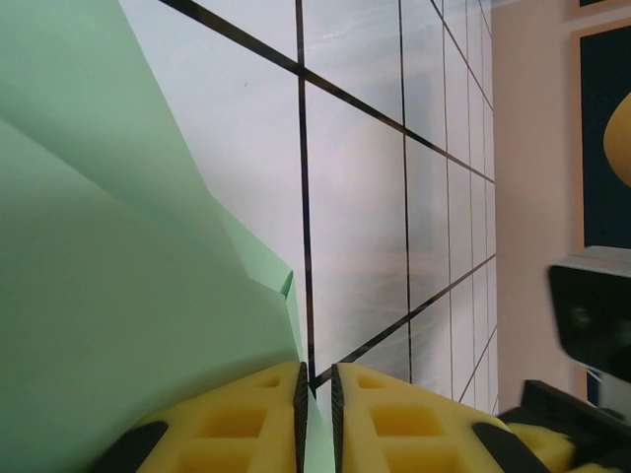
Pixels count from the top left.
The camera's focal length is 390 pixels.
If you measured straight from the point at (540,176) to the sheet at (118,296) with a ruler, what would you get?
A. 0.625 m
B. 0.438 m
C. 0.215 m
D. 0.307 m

A

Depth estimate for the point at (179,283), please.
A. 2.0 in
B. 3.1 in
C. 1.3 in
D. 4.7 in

B

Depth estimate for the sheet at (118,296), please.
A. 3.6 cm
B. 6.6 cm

B

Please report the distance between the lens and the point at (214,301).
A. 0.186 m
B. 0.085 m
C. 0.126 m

B

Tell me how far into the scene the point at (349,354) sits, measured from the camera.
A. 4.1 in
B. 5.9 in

B

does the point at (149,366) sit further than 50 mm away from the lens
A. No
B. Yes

B

